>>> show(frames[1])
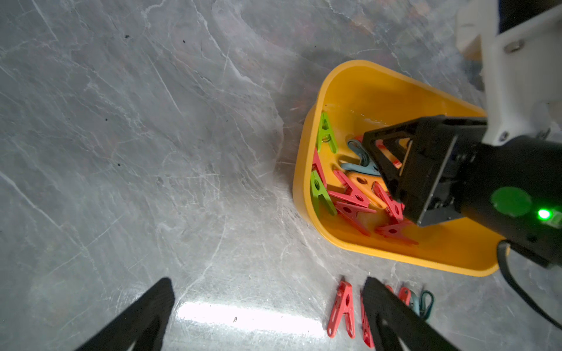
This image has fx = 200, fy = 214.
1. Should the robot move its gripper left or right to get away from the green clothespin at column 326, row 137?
Left.
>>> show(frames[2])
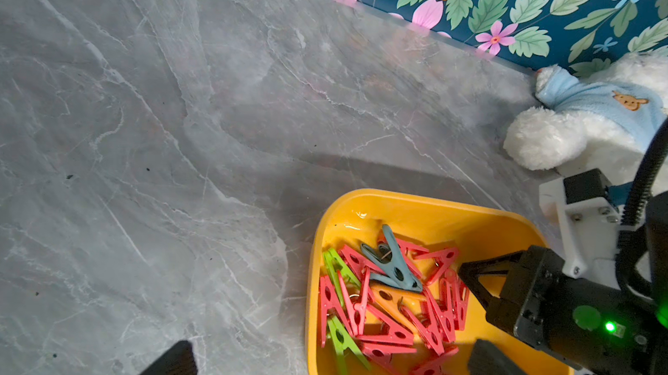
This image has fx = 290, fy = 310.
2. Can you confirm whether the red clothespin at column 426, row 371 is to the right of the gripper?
Yes.
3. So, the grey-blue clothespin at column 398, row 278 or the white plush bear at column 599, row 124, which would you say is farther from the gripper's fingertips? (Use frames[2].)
The white plush bear.
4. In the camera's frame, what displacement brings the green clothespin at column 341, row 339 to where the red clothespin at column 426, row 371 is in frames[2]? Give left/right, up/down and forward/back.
Right: 0.081 m, then down: 0.039 m, then forward: 0.021 m.
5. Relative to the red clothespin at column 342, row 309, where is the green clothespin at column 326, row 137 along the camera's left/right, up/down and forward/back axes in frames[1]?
Left: 0.013 m, then up: 0.183 m, then forward: 0.020 m.
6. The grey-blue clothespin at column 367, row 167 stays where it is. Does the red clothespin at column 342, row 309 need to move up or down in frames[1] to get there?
Up.
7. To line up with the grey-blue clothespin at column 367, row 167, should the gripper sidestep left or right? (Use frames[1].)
Right.
